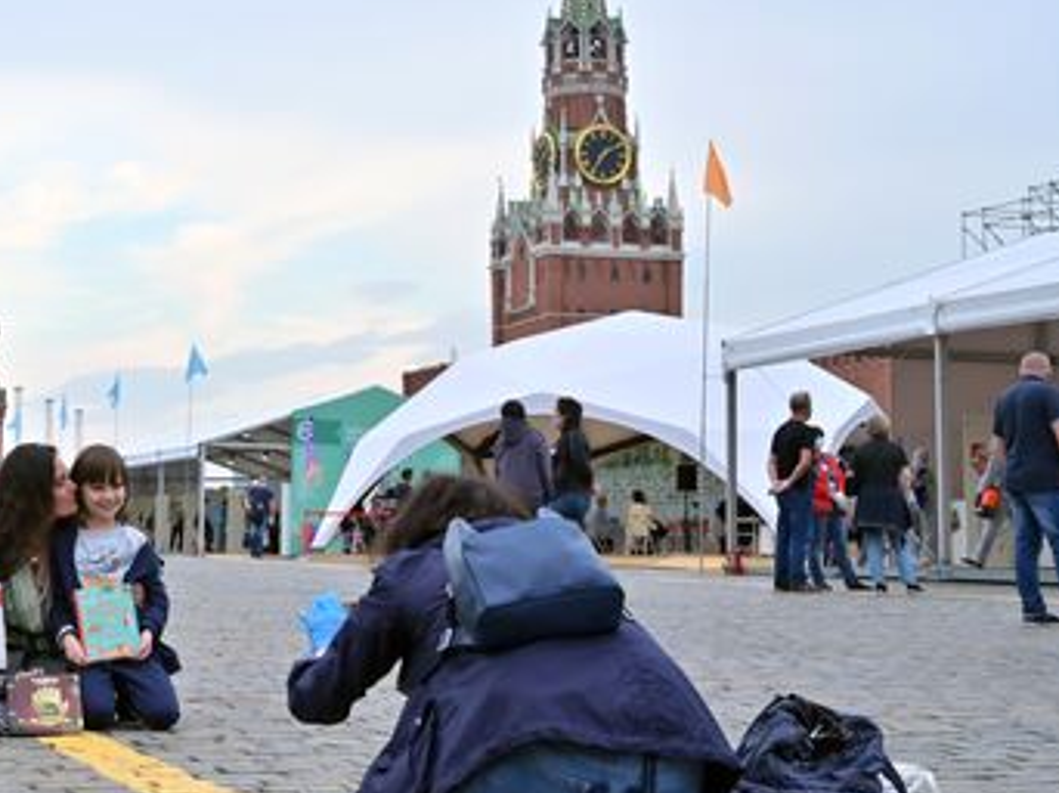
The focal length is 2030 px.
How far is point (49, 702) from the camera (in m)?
7.133
